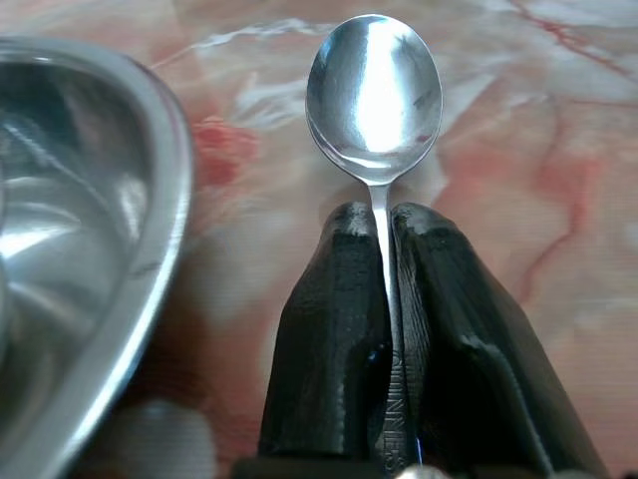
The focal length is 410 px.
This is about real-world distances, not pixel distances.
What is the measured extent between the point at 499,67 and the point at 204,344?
0.170 metres

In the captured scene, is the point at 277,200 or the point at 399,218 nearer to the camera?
the point at 399,218

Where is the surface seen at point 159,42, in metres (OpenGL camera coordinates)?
(-0.087, 0.106, -0.222)

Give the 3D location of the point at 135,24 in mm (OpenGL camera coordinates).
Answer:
(-109, 126, -241)

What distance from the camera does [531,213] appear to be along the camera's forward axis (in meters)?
0.121

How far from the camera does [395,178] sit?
122 millimetres

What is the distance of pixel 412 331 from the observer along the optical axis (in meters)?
0.072

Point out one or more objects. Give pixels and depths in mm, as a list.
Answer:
- steel spoon (374, 95): 123 mm

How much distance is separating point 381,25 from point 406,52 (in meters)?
0.011

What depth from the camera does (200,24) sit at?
0.233 metres

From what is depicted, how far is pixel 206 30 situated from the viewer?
227 millimetres

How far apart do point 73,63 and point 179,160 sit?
56 millimetres

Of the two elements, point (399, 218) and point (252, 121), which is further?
point (252, 121)

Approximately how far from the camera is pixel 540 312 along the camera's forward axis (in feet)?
0.322

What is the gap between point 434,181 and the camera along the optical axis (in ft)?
0.420

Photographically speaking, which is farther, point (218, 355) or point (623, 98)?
point (623, 98)

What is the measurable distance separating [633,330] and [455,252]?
0.057 meters

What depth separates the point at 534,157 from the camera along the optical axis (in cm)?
13.7
